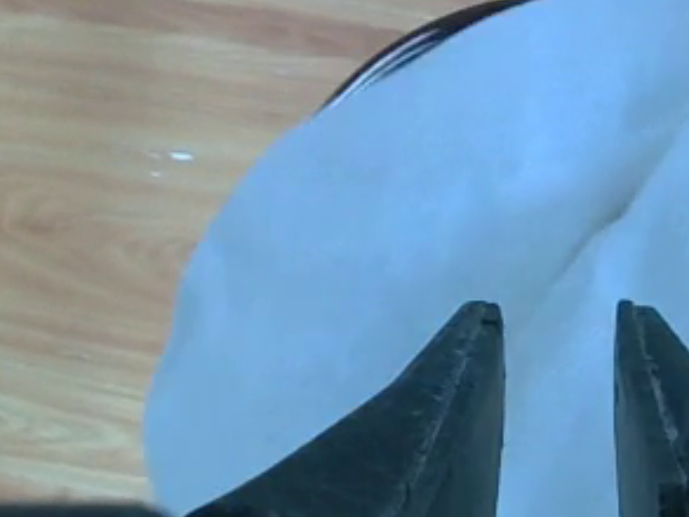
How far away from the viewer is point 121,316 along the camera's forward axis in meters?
0.442

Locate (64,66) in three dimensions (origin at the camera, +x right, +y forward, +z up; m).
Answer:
(-0.104, 0.413, 0.074)

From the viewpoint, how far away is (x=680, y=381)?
102mm

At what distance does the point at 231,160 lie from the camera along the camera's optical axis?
404 mm

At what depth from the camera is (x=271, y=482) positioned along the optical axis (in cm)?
8.5

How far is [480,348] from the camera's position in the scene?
12.1 cm

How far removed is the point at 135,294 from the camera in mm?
437

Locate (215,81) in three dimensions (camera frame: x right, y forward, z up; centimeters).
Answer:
(-4.6, 39.6, 6.8)

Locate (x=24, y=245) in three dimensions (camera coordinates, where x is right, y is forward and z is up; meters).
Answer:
(-0.126, 0.445, 0.006)

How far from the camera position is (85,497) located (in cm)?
47.7

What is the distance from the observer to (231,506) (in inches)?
3.11

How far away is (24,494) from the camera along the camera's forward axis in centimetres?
48.7
